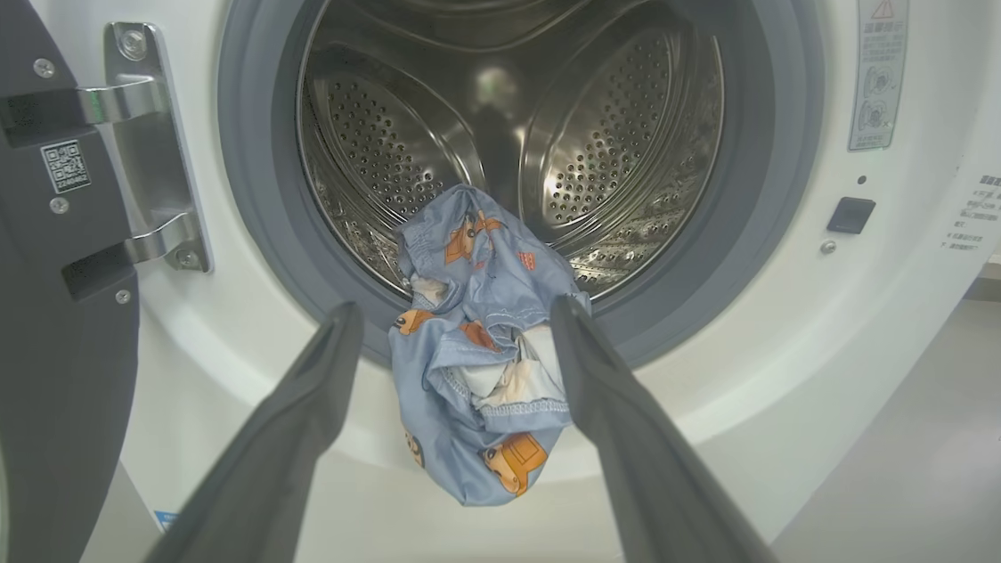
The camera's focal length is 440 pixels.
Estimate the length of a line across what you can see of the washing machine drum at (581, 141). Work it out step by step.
Real size ≈ 32.4 cm
Endpoints: (222, 134), (813, 146)
Size in the image = √((813 − 222)² + (146 − 134)²) = 591 px
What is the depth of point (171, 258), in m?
0.271
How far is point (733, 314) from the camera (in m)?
0.294
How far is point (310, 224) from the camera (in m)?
0.301
